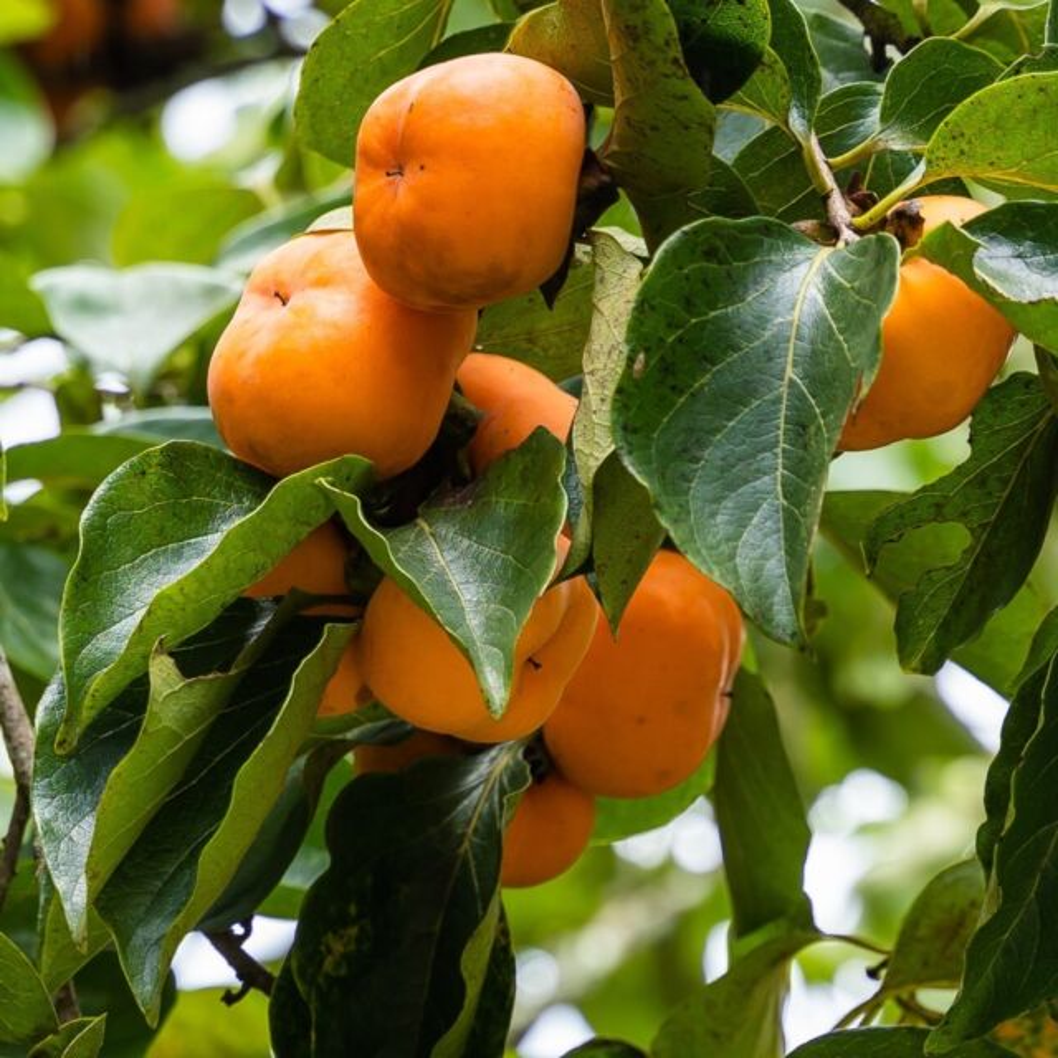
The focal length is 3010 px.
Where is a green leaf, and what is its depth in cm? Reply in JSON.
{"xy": [749, 397], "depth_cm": 84.7}
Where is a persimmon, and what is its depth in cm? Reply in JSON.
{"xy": [331, 364], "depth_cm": 89.2}
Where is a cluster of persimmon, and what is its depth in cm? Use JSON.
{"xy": [394, 399], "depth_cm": 89.8}
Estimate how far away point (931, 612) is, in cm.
98.4
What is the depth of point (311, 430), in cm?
89.3
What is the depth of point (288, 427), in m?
0.893
